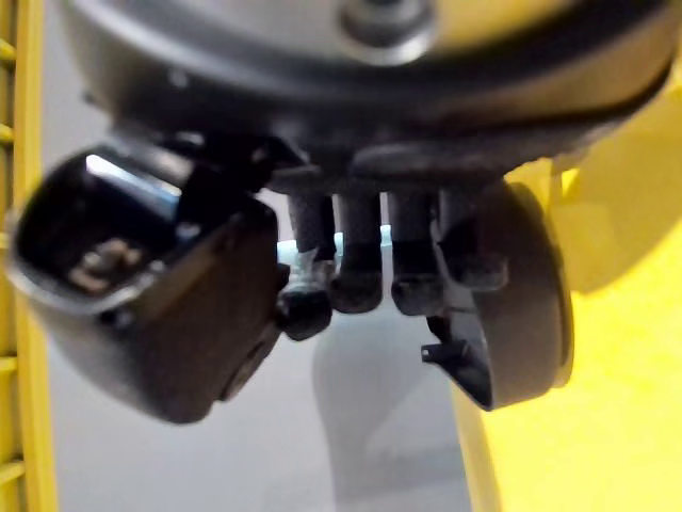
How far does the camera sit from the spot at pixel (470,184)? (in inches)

2.9 inches

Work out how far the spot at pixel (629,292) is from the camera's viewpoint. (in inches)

4.4 inches

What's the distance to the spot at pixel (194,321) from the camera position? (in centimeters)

6.1 centimeters

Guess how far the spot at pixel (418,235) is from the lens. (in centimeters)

11.6 centimeters

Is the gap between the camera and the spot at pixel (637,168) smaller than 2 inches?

no

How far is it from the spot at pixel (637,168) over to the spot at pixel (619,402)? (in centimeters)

9.0 centimeters

